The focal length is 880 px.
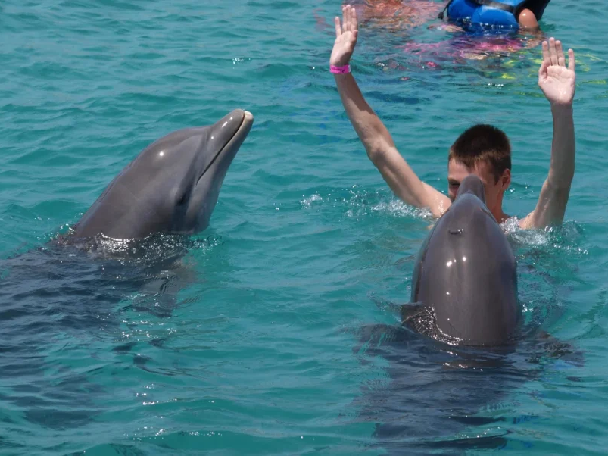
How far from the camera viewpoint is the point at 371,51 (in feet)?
44.9

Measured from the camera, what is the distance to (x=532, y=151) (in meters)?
9.76

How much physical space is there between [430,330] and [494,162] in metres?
2.12

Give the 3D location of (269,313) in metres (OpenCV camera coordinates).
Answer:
(-0.24, 0.61, 6.26)

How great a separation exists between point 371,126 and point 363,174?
6.32 feet

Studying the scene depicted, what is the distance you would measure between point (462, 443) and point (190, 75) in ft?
29.3

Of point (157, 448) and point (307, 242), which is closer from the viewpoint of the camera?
point (157, 448)

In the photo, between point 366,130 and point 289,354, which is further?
point 366,130

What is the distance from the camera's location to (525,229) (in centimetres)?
721

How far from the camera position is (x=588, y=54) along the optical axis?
13.3 meters

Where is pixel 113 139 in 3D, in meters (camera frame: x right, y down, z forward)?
(-2.19, -1.01, 10.10)

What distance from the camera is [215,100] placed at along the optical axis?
11244 millimetres

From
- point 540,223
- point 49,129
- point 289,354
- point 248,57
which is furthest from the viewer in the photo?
point 248,57

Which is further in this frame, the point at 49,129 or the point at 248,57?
the point at 248,57

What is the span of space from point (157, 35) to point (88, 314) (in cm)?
893

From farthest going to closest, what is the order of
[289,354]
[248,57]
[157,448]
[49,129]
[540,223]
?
[248,57] > [49,129] > [540,223] > [289,354] > [157,448]

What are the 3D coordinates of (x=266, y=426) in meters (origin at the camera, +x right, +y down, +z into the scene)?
(-0.19, 1.04, 4.61)

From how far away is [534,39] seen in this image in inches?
565

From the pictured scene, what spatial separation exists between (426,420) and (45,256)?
3678 mm

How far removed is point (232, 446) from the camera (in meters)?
4.44

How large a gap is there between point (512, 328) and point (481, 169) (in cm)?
194

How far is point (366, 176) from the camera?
9179 millimetres

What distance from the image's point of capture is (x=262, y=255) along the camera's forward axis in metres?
7.42
